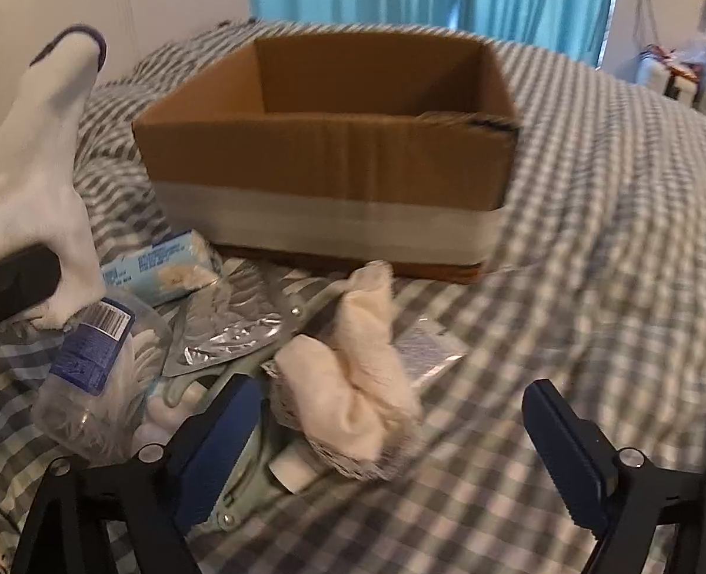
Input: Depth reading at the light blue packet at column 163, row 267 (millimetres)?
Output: Around 176 millimetres
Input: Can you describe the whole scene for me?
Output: A black gripper with two blue-padded fingers reaches over a bed with a checkered cover. A pile of small items, including a cream cloth piece and a foil pack, lies in front of an open cardboard box. A white-gloved hand is at the left, and bright blue curtains hang in the background.
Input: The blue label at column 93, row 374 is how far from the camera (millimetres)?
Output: Around 131 millimetres
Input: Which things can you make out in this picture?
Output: I can see an open cardboard box, a clear plastic container with a blue label, a silver foil pack, a light blue packet, a cream cloth item with lacy trim, a pale green plastic object, a white glove, a checkered bed cover and blue curtains.
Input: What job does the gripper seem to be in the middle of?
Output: It seems to be moving assorted small items between the bed and a box.
